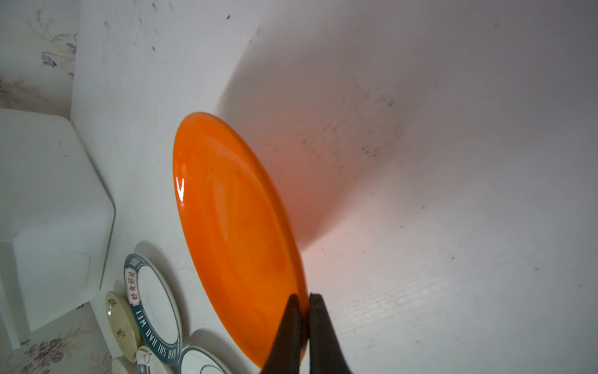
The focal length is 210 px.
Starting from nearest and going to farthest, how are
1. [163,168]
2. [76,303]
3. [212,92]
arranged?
[212,92], [163,168], [76,303]

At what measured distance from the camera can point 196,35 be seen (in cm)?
20.8

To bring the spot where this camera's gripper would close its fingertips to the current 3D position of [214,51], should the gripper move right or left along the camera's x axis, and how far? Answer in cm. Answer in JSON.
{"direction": "left", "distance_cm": 8.3}

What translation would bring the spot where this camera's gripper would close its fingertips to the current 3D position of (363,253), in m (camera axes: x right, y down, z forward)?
(0.045, -0.004, 0.059)

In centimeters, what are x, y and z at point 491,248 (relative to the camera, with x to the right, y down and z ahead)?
(10.4, 3.2, 11.4)

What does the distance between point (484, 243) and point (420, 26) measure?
0.117 m

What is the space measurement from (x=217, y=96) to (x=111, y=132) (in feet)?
0.919

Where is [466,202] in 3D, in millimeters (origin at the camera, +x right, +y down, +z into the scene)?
(93, 9, 117)

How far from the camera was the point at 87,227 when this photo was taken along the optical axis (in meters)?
0.365

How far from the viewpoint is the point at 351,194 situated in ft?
0.495

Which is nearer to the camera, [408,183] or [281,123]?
[408,183]

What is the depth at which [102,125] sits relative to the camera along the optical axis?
365 mm

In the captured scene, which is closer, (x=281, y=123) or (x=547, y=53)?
(x=547, y=53)

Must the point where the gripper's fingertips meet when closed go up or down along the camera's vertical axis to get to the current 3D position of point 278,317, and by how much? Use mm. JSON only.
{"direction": "down", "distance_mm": 27}

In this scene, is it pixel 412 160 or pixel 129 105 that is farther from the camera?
pixel 129 105

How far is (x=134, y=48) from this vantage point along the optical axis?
271 mm

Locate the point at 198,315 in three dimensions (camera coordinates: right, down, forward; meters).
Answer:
(-0.145, 0.171, 0.297)

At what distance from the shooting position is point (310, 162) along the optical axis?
0.539 feet

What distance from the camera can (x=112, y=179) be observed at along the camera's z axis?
0.381 meters

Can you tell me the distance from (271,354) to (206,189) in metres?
0.131

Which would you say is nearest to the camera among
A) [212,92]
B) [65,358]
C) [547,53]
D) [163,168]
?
[547,53]

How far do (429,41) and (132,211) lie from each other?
450mm

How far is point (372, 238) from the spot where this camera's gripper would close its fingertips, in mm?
75

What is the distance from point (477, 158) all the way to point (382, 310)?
113mm

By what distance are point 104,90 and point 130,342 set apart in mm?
505

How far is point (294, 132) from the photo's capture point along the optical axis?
0.167 metres

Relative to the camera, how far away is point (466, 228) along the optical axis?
0.119 meters
